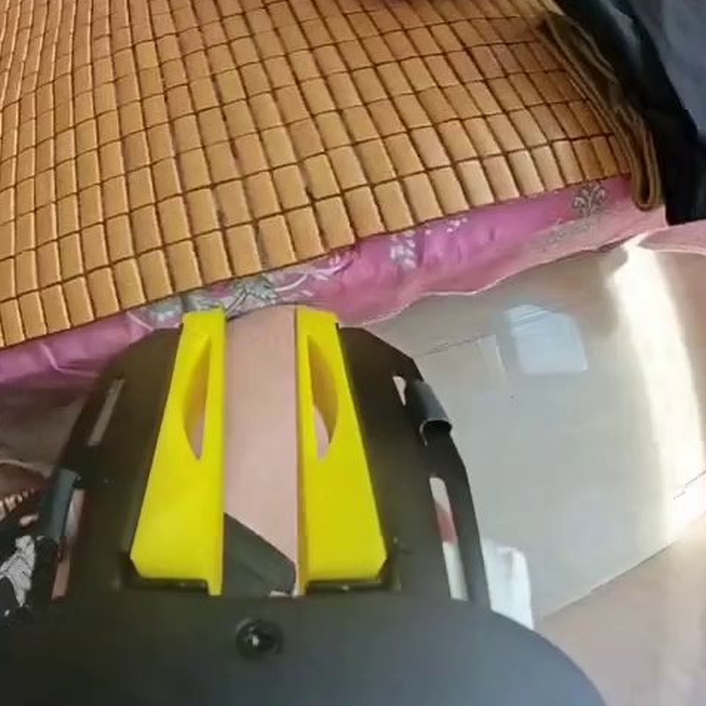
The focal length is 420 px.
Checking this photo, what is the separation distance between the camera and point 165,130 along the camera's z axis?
26.7 centimetres

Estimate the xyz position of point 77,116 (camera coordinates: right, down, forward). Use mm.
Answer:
(-228, -203, 263)

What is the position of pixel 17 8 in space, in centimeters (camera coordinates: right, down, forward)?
(-39.2, -42.7, 27.9)

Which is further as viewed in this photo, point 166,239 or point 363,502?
point 166,239

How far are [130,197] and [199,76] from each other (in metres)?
0.122

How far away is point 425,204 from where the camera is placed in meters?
0.277

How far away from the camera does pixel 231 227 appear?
266 millimetres

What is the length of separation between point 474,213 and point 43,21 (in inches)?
19.82

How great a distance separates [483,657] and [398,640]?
0.012 metres

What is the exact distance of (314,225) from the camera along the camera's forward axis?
27.0cm

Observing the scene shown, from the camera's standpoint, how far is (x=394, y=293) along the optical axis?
0.348m

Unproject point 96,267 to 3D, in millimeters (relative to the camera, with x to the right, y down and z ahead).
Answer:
(-182, -60, 253)

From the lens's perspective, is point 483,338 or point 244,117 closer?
point 244,117

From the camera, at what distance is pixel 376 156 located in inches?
10.89

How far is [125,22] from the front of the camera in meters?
0.275

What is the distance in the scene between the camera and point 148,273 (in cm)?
25.7

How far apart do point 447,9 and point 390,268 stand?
0.842 ft

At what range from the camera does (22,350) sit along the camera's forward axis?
251mm

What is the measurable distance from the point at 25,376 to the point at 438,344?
69.3 cm

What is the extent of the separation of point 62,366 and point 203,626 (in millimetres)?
309

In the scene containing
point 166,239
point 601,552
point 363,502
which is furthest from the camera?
point 601,552

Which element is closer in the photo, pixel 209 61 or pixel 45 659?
pixel 45 659

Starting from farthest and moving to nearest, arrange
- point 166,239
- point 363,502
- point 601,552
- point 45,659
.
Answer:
point 601,552, point 166,239, point 363,502, point 45,659
